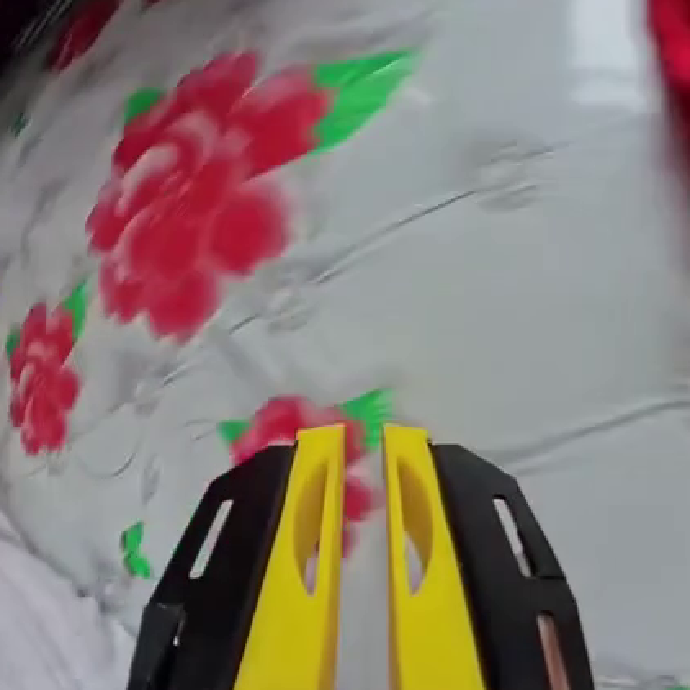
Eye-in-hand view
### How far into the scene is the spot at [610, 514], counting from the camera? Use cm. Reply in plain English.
The spot at [610, 514] sits 15.2 centimeters from the camera.

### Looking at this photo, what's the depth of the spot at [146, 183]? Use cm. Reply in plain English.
The depth of the spot at [146, 183] is 29.9 centimeters.

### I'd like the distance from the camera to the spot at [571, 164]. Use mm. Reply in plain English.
The spot at [571, 164] is at a depth of 180 millimeters.

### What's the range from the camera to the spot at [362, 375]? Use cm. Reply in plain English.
From the viewpoint of this photo, the spot at [362, 375] is 20.6 centimeters away.

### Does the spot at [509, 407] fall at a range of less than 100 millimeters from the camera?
Nope

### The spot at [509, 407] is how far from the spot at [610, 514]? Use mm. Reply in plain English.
The estimated distance from the spot at [509, 407] to the spot at [610, 514] is 58 millimeters.

